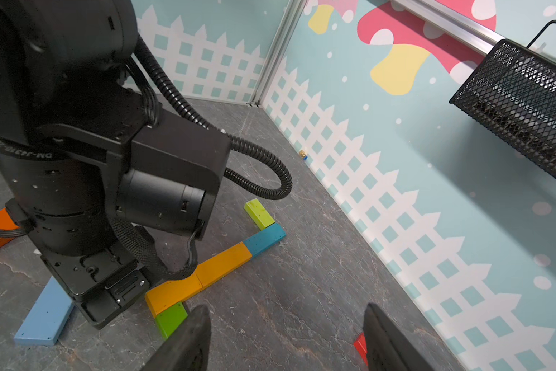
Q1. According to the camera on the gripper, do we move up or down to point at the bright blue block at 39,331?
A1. Down.

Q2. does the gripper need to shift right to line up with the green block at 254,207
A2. No.

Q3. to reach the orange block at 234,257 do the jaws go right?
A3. No.

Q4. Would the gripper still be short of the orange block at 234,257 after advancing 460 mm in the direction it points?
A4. No.

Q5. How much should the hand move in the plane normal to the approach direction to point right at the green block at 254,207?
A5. Left 69 mm, then down 154 mm.

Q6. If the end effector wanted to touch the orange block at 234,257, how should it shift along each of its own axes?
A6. Left 85 mm, then down 171 mm, then forward 227 mm.

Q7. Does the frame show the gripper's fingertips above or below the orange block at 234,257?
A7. Below.

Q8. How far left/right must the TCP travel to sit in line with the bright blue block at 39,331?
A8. Left 234 mm.

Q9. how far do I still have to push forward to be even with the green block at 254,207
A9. Around 338 mm.

